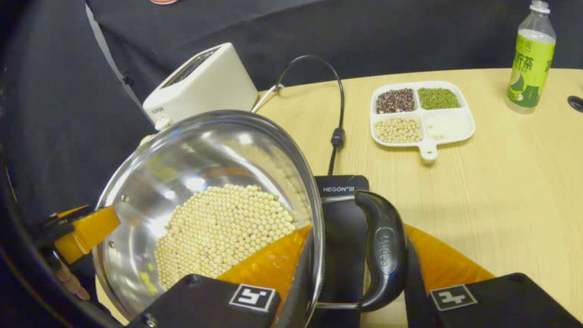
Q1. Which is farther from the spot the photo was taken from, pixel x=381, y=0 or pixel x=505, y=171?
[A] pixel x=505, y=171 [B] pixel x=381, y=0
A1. B

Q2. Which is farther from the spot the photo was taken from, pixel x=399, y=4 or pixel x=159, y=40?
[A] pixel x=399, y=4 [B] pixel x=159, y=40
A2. B

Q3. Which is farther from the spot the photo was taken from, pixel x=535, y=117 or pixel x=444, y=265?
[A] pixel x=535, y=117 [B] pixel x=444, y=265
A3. A

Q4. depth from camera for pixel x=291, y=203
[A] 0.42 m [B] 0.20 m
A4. B

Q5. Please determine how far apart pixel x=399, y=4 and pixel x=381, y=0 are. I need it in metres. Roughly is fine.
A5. 0.04 m

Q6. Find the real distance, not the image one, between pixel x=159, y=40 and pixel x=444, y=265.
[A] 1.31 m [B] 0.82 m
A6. B

